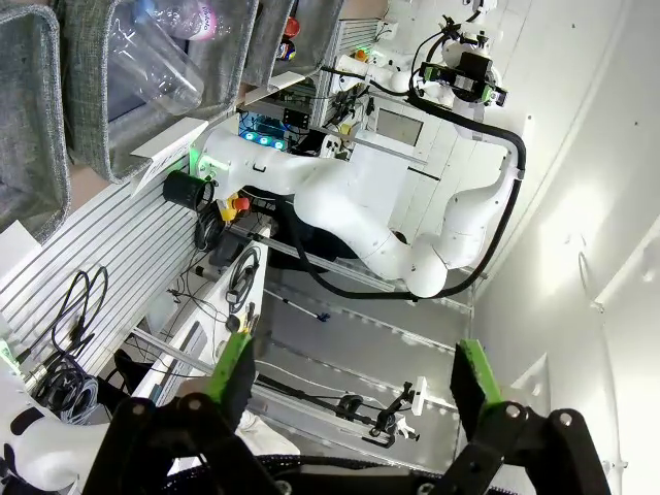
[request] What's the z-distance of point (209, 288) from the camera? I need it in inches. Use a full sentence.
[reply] Point (209, 288) is at a depth of 44.7 in.
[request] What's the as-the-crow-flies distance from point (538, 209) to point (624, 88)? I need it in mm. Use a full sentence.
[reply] Measured in 3D, the distance from point (538, 209) to point (624, 88) is 1526 mm.
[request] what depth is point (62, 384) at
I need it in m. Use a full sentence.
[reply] Point (62, 384) appears at a camera distance of 0.608 m.
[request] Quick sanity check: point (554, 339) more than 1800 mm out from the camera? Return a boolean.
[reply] True
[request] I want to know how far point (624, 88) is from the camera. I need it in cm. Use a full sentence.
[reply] The depth of point (624, 88) is 192.4 cm.
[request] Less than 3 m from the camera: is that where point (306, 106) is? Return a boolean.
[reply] True
